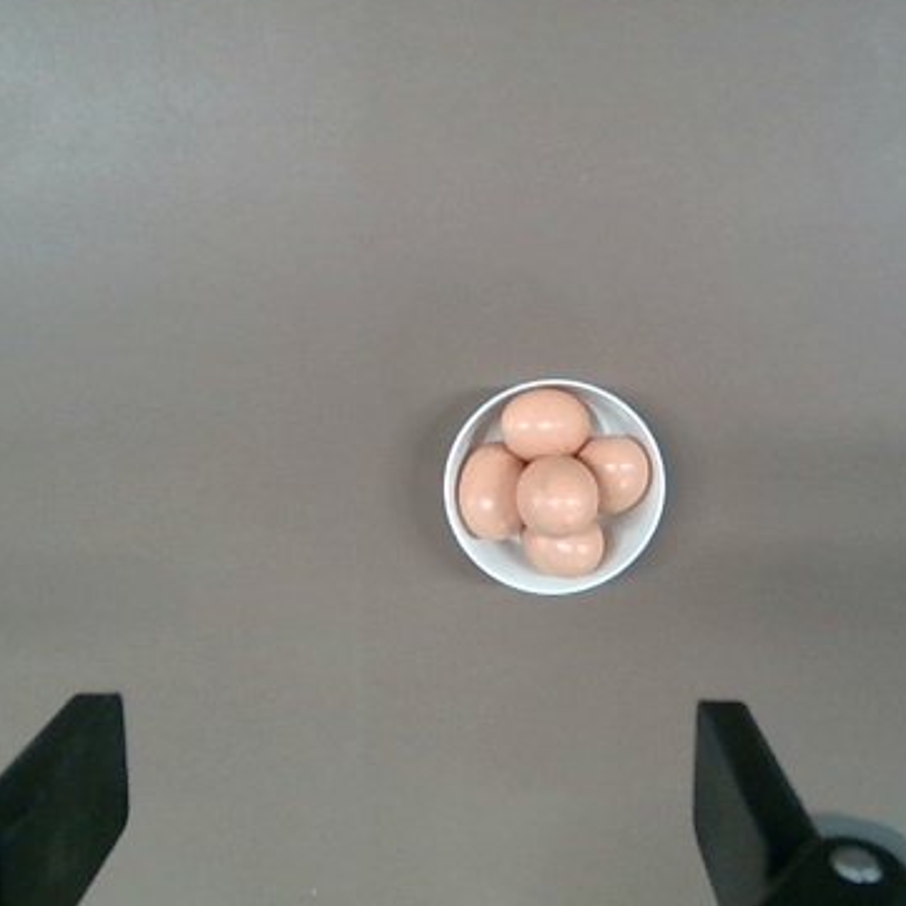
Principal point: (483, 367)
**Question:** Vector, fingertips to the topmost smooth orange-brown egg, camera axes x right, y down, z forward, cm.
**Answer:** (4.1, -3.2, 35.1)

